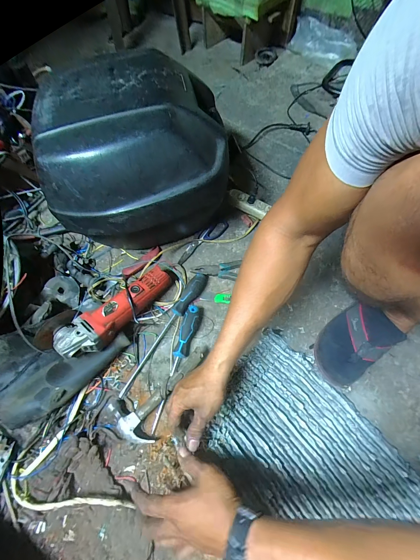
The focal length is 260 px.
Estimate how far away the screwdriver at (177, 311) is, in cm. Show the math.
Edges: (203, 274), (121, 399)
Physical span across the line of sight ≈ 32.5 cm
Span in the image = sqrt((203 - 121)^2 + (399 - 274)^2) = 149 px
Depth = focal length * physical span / span in the image = 260 * 32.5 / 149 = 56.7 cm
